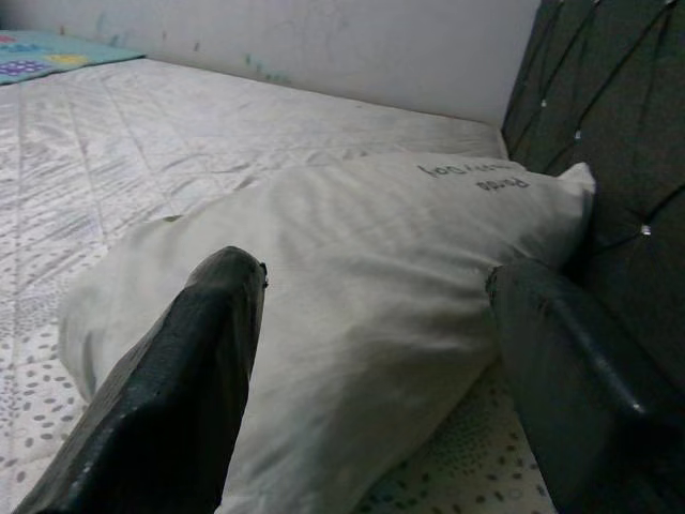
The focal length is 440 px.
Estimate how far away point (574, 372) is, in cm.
6.8
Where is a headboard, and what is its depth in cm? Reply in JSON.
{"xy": [597, 96], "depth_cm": 60.5}
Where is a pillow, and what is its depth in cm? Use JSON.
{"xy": [379, 246], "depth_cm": 34.8}
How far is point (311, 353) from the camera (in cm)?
25.5
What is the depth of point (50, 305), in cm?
47.7
